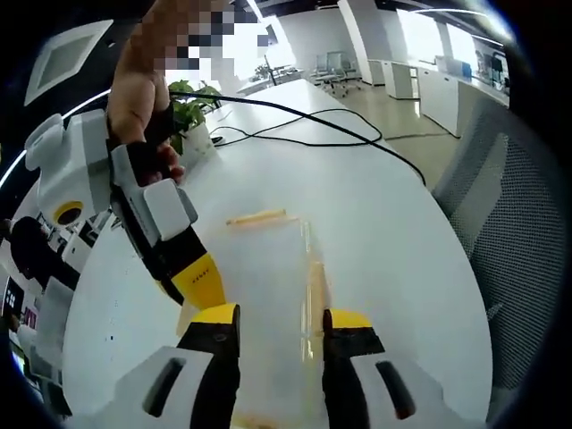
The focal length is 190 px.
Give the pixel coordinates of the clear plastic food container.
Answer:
(268,268)

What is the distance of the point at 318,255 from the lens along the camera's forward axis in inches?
8.60

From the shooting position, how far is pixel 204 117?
53.9cm

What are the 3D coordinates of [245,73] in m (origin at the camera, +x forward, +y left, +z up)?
(3.784, 0.993, 3.867)

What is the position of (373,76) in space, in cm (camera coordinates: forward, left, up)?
(307.2, -210.3, 338.2)

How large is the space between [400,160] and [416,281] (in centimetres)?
22.4

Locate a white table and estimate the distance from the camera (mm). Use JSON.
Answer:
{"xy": [402, 223], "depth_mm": 205}

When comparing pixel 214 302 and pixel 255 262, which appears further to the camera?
pixel 255 262

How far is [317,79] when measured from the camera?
3.34m

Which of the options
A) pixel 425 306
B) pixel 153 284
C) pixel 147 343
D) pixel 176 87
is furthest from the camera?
pixel 176 87

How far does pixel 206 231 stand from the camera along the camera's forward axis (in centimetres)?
31.4

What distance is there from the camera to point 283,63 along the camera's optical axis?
3.37 m

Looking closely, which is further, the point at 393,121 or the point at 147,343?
the point at 393,121

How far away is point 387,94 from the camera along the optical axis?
2714mm

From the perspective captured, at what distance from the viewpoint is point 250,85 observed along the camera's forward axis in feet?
8.89

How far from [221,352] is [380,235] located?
0.21 metres

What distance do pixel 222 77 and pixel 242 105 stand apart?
436.1 centimetres

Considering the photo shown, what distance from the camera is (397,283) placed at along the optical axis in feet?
0.54

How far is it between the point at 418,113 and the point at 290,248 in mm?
3179
